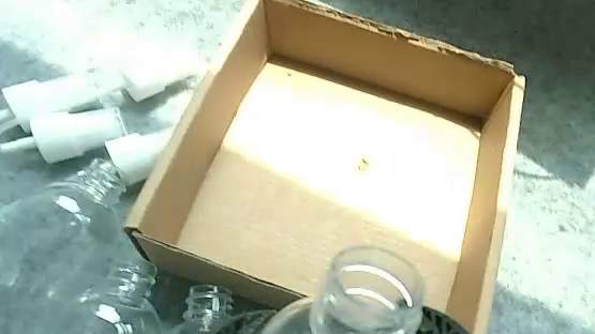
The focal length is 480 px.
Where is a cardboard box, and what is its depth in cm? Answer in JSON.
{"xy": [335, 131], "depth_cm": 27.9}
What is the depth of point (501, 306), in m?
0.246
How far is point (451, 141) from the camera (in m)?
0.285
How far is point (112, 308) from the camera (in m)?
0.223
